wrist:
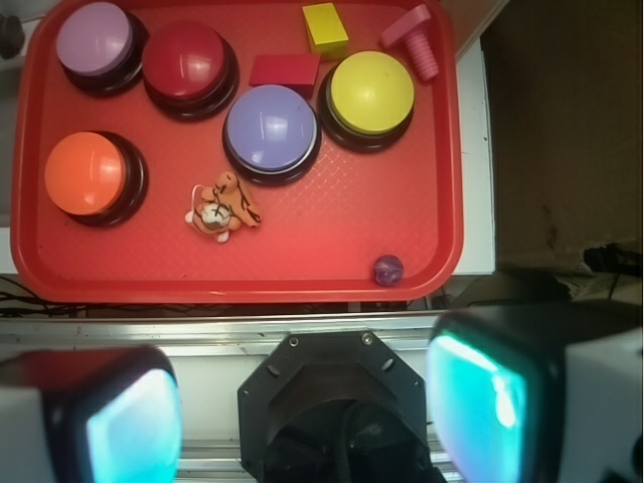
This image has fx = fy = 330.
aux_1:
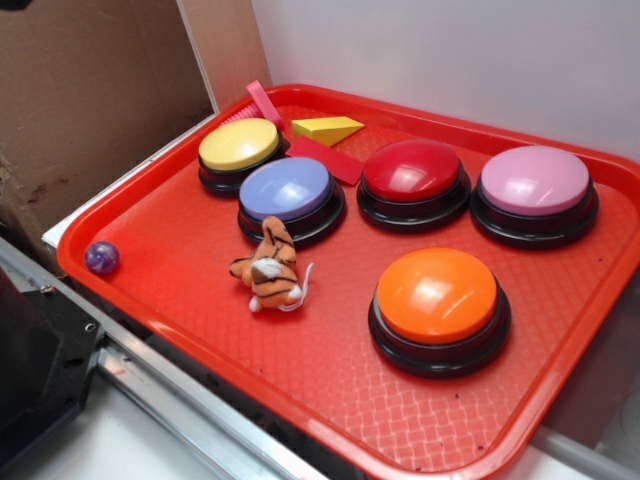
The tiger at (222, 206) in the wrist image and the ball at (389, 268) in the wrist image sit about 14.6 centimeters from each other.
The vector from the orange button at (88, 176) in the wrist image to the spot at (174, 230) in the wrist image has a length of 7.9 centimeters.
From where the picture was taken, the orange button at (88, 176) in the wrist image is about 25.8 centimeters away.
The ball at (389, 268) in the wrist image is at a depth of 27.9 centimeters.
